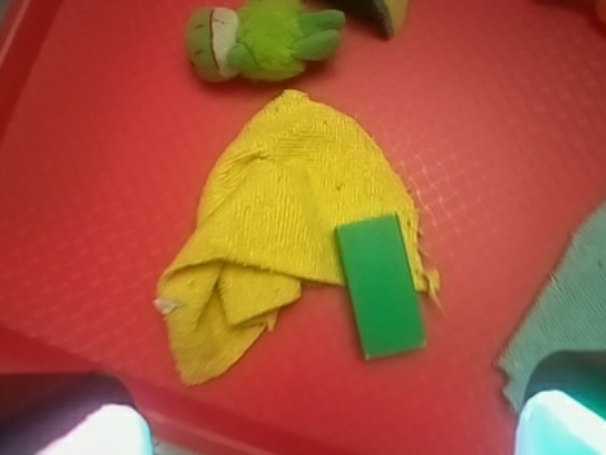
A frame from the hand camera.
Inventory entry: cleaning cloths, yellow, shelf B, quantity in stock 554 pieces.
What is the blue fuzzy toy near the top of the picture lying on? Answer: The toy is green, not blue; it's on a red surface.
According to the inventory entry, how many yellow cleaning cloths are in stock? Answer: 554 pieces
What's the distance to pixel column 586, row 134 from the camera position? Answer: 9.7 inches
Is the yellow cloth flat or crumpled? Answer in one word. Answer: Crumpled
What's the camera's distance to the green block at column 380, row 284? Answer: 8.9 inches
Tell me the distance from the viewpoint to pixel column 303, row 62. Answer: 9.4 inches
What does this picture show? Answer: A tray seen from above holds a couple of cloths, a rectangular block, a small fuzzy toy and a few partly visible things, with gripper fingers at the bottom corners.
